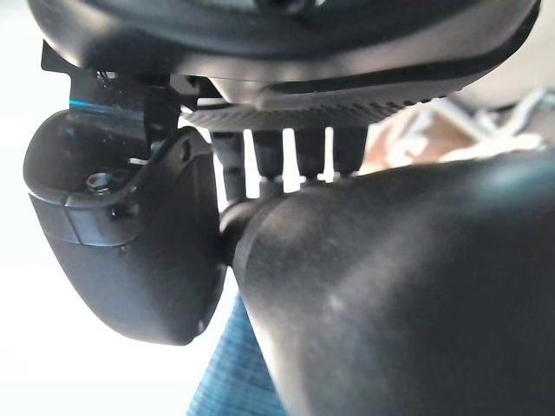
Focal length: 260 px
depth of point (199, 143)
No need to be exact.
About 7 centimeters.
distance camera point (179, 126)
No need to be exact.
About 6 centimeters.
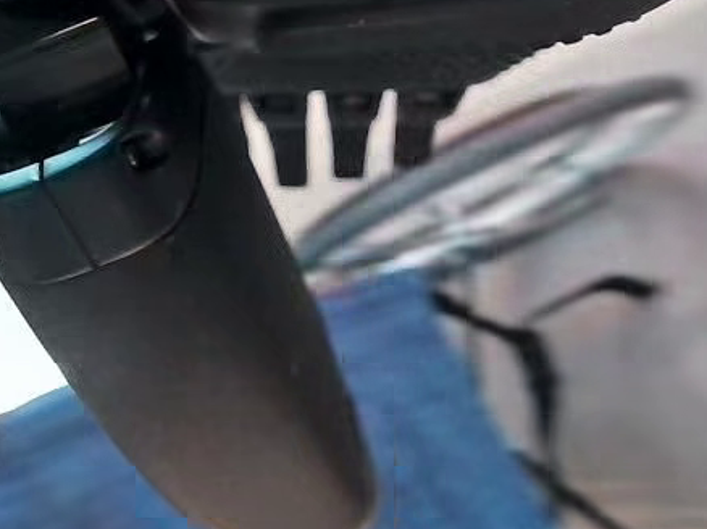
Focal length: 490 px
depth of point (283, 404)
No need to be exact.
About 7 centimeters.
distance camera point (336, 423)
No need to be exact.
About 8 centimeters.
